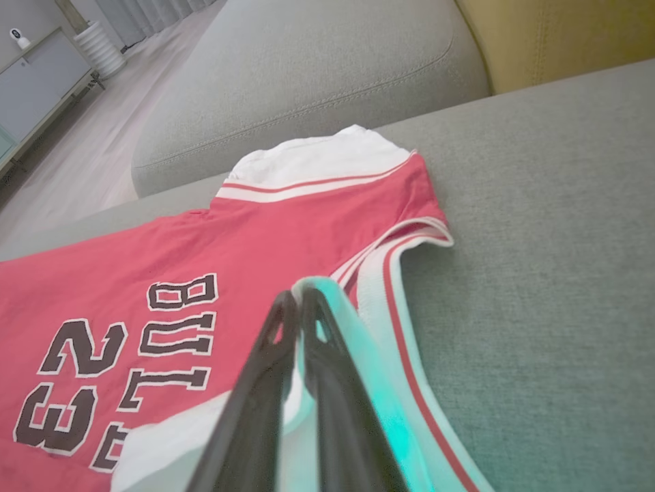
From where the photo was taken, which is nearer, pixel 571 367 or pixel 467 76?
pixel 571 367

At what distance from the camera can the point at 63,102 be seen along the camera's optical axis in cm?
226.7

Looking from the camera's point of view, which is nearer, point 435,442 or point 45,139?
point 435,442

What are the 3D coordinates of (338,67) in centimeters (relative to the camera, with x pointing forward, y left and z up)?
(44.4, -1.3, 22.4)

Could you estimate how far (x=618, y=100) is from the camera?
22.1 centimetres

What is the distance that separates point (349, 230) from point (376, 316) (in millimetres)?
68

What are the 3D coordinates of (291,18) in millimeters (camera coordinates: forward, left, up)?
(586, 62, 382)

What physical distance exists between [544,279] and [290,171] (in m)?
0.185

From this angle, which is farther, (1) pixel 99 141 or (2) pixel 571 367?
(1) pixel 99 141

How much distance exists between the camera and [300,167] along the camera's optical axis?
272mm

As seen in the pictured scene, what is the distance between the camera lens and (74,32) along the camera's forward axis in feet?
8.550

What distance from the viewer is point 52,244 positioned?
0.376m

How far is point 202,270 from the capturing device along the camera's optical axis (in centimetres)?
22.5

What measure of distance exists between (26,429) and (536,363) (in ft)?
0.970

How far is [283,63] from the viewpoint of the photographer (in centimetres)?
48.8

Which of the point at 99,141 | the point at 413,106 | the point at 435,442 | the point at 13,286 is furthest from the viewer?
the point at 99,141

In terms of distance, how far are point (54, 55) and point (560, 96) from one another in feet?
10.353

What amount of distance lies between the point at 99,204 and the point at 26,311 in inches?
49.43

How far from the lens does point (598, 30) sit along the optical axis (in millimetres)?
315

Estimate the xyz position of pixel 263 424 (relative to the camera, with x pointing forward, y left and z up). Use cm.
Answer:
(6.3, 1.3, -3.5)

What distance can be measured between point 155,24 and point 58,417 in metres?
4.125

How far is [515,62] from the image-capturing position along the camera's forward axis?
0.384 m

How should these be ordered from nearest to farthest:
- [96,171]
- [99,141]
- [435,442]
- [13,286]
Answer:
[435,442] < [13,286] < [96,171] < [99,141]
